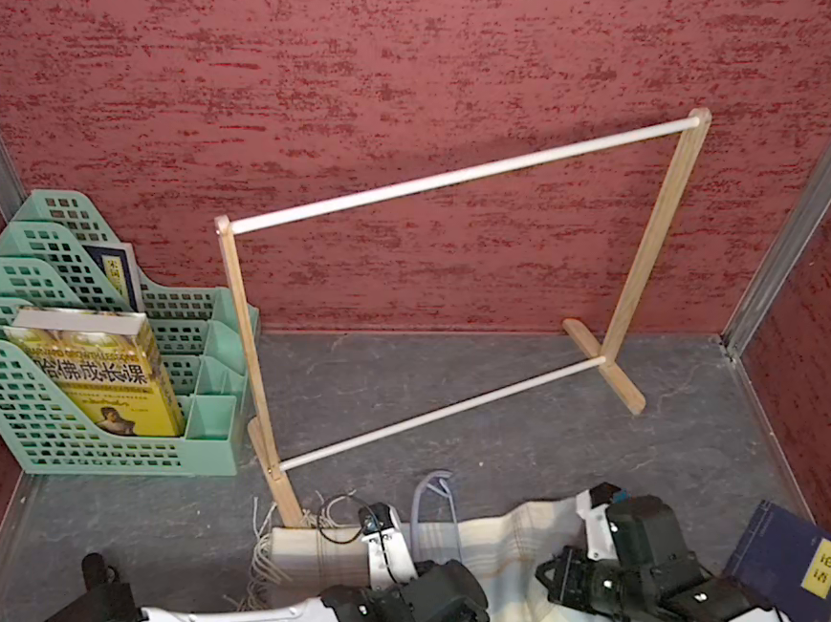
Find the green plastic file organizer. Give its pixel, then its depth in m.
(84, 366), 0.901 m
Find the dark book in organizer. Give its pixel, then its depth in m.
(119, 259), 1.103 m
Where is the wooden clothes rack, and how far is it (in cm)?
(606, 351), 116.2 cm
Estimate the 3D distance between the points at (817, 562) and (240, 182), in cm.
98.0
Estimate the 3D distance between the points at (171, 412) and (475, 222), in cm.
55.0
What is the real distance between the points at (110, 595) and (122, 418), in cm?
55.6
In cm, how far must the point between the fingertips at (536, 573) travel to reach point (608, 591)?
14.3
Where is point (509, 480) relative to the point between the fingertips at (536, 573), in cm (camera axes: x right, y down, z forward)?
0.1, -9.5, 18.6
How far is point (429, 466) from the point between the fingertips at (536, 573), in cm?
25.5
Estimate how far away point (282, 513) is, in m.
0.993
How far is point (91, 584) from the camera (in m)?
0.872
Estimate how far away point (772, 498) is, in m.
1.031
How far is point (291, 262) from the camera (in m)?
1.155
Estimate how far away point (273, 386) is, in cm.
116.2
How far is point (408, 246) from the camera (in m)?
1.121
